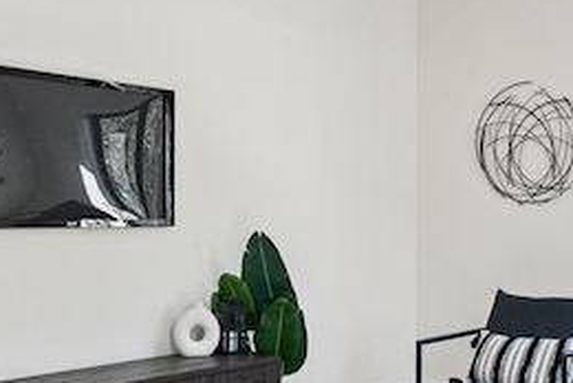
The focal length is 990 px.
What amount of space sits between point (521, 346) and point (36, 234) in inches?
84.6

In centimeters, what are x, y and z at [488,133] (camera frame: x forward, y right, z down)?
(596, 123, -36)

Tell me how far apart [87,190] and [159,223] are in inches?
16.9

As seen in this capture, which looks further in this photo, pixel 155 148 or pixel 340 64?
pixel 340 64

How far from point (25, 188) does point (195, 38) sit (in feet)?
3.96

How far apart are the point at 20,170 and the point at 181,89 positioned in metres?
1.00

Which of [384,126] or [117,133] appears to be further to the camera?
[384,126]

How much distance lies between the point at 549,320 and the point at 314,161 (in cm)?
164

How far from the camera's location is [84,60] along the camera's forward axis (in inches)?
173

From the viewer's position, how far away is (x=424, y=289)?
20.5 ft

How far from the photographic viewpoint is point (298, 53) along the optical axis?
5.45m

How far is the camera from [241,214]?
512cm

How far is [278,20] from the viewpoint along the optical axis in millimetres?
5327

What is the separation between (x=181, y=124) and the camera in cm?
482

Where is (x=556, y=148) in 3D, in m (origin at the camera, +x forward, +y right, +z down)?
(5.64, 1.57, -0.25)

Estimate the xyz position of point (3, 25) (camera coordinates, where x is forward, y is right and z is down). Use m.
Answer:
(4.11, -1.10, -0.65)

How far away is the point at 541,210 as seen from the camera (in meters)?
5.69

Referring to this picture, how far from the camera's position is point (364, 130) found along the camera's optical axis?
5.92 meters

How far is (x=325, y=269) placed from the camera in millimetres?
5615

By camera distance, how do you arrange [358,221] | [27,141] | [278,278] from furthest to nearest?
[358,221] → [278,278] → [27,141]

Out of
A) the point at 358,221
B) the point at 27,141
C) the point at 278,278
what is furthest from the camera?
the point at 358,221

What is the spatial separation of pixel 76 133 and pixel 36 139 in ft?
0.67

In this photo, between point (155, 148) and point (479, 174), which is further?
point (479, 174)
